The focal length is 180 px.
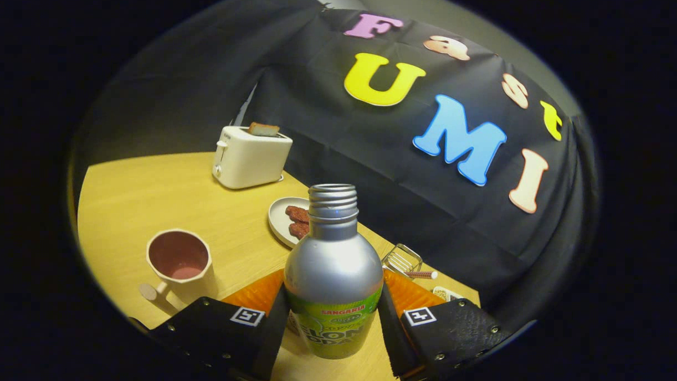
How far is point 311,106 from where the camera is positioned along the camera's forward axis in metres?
0.716

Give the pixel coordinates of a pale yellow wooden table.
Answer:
(143, 196)

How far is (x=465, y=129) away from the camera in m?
0.505

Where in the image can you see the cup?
(179, 260)

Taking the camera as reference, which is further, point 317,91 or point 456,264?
point 317,91

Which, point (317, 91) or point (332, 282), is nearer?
point (332, 282)

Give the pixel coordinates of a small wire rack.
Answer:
(402, 260)

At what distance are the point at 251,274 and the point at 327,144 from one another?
1.996 feet

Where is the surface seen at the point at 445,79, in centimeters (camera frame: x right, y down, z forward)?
(42.2, -51.4, 49.2)

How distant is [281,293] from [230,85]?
1.020 meters

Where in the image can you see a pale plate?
(281, 217)

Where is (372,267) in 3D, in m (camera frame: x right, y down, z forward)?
(0.020, 0.051, 0.095)

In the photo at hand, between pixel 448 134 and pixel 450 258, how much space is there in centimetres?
54.1

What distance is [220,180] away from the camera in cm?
42.7

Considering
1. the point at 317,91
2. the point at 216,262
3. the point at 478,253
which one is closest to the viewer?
the point at 216,262

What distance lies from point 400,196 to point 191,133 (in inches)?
38.66

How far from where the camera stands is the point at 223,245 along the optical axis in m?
0.268

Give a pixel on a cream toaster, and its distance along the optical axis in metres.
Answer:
(250,156), 0.438 metres

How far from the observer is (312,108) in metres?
0.715

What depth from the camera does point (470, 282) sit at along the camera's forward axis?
525 millimetres

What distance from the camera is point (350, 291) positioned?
0.083 m

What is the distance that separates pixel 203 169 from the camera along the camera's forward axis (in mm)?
481
